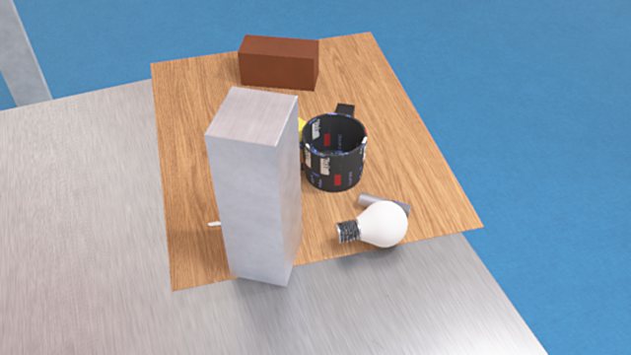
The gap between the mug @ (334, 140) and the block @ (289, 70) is 13.9 cm.
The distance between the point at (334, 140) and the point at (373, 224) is 17.3 cm.
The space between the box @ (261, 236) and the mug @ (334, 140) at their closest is 7.8 cm.
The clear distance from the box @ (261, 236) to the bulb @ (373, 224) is 3.8 cm.
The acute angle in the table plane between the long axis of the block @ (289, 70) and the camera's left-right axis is 9 degrees.
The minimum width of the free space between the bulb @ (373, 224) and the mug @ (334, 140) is 6.0 cm.
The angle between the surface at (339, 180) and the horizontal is 86 degrees.
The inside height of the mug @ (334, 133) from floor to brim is 6.2 cm.
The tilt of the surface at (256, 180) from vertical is 0 degrees.
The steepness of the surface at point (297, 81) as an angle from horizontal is 90 degrees.
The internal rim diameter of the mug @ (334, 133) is 7.8 cm.
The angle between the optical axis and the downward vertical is 45 degrees.
